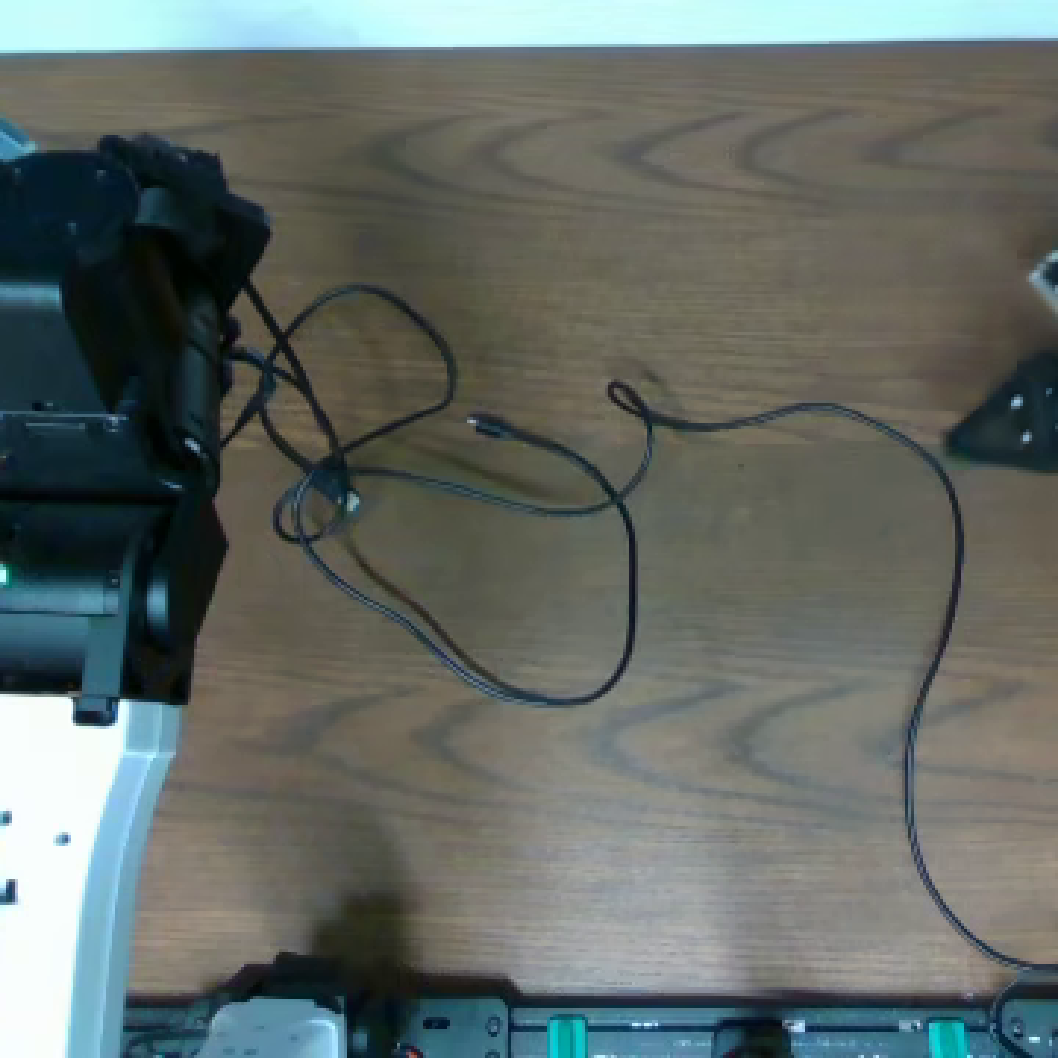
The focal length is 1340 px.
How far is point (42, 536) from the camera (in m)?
0.42
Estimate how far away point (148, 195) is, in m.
0.51
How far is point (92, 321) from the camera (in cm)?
41.1
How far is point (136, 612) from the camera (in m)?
0.41
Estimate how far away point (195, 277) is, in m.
0.52
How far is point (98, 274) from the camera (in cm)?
40.9
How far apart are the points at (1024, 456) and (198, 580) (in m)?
0.50
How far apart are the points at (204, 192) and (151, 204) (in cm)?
2.0
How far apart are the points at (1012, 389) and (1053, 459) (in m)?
0.05
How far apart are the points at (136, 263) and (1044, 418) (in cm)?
51.9
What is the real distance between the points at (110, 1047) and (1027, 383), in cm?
57.6
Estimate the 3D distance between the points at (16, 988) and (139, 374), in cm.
19.2
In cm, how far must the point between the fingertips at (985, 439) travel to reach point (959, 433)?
5.3
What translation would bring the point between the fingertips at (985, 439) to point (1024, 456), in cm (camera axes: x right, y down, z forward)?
0.1, 1.6, -8.2
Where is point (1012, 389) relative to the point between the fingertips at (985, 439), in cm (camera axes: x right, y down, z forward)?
-0.6, -2.3, -8.4
